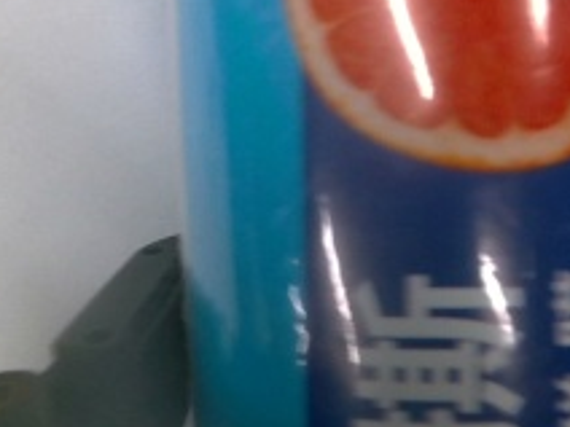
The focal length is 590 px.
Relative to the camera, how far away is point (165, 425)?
0.255 ft

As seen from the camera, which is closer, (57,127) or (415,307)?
(415,307)

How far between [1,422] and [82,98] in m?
0.065

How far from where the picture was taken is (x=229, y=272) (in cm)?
6.2

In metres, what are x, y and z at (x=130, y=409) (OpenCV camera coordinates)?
(-0.018, 0.023, 0.070)

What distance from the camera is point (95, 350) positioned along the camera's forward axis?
2.77 inches

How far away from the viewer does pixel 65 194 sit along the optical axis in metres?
0.108

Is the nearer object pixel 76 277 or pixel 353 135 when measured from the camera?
pixel 353 135

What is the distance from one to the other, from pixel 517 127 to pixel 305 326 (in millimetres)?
28

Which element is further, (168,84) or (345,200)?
(168,84)

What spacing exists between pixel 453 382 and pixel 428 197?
0.018 metres

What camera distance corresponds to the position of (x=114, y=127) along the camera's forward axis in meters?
0.108

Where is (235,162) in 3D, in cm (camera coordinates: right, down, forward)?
(-0.5, -0.5, 6.1)

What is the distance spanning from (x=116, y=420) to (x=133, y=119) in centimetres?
5.7

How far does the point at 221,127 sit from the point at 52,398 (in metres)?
0.036

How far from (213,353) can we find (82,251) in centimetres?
5.2

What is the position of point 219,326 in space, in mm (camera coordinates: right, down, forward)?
(-7, 12, 64)

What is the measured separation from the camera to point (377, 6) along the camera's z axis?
5.6 cm

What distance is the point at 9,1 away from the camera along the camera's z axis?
110 mm

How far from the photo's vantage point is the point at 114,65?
4.29 inches

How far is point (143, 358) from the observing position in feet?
0.236
